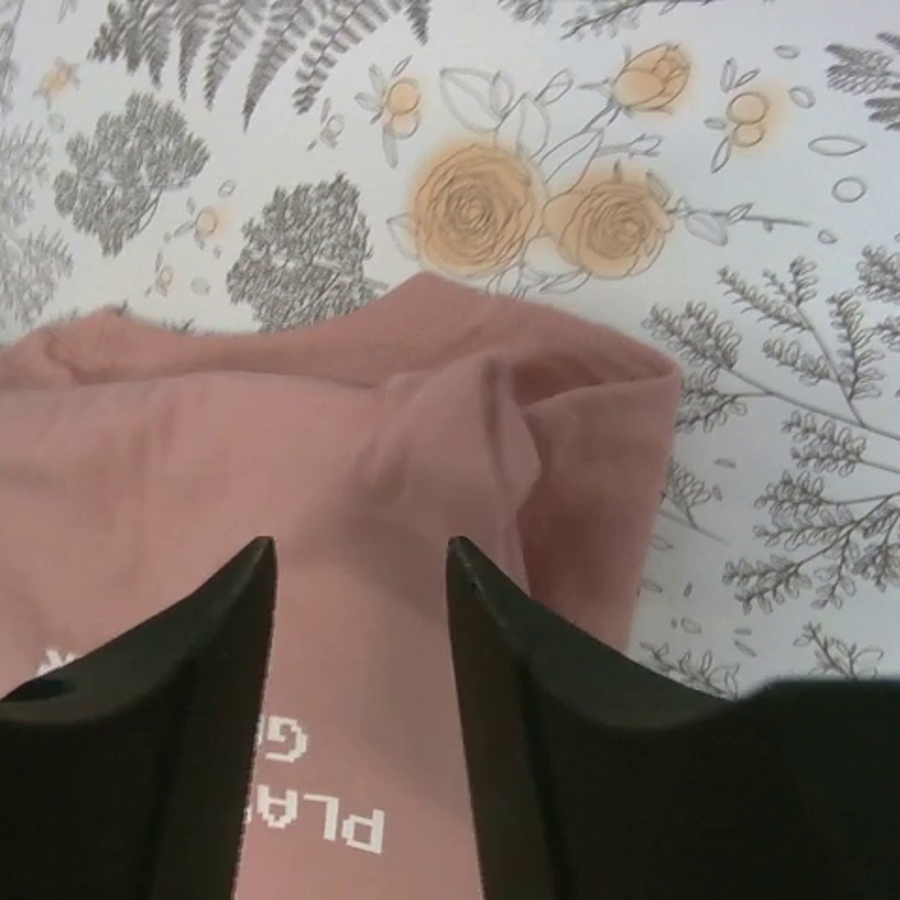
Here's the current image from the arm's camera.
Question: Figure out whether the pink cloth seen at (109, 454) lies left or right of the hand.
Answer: left

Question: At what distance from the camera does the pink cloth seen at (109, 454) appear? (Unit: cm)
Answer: 24.1

